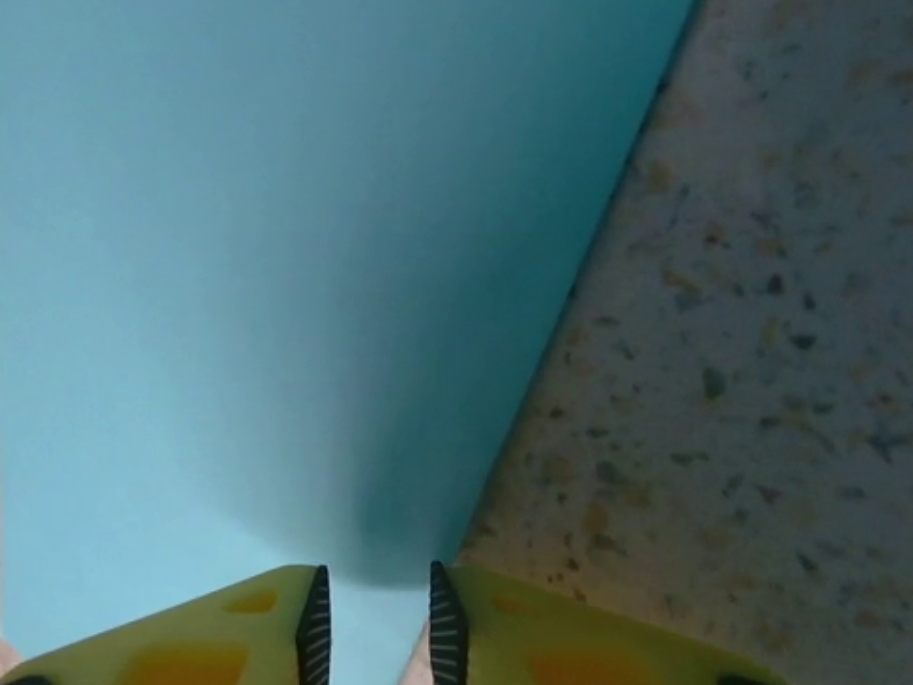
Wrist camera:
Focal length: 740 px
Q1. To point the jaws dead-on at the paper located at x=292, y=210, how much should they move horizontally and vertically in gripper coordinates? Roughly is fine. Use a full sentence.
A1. In the gripper's own frame, pointing the fingers straight at the paper located at x=292, y=210 calls for a shift of 1 cm left and 5 cm up.

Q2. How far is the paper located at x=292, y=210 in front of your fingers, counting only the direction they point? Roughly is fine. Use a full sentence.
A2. In the pointing direction, the distance still to close between the jaws and the paper located at x=292, y=210 is 2 cm.

